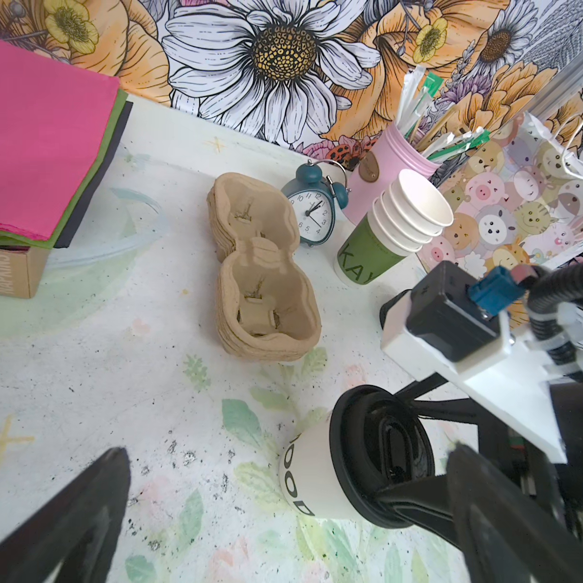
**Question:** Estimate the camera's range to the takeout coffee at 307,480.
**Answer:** 25.5 cm

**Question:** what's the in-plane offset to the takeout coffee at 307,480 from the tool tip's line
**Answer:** 1.5 cm to the right and 15.7 cm down

